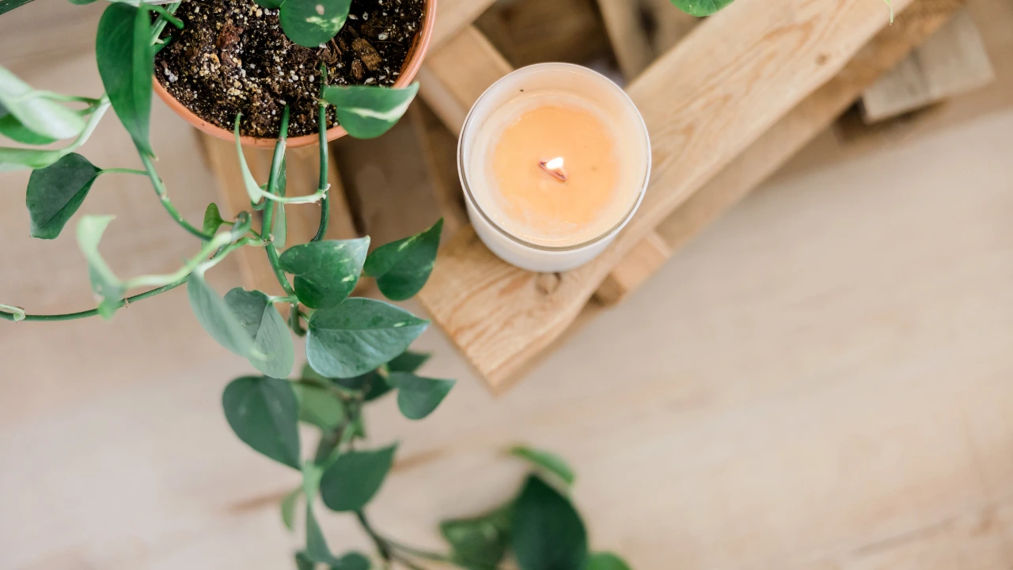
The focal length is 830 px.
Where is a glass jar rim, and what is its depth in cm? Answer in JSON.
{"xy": [520, 239], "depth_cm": 34.5}
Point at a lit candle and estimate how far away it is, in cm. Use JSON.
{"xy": [553, 165], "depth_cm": 36.6}
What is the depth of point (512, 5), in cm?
54.5
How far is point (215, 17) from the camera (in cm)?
33.3
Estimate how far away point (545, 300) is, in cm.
39.5
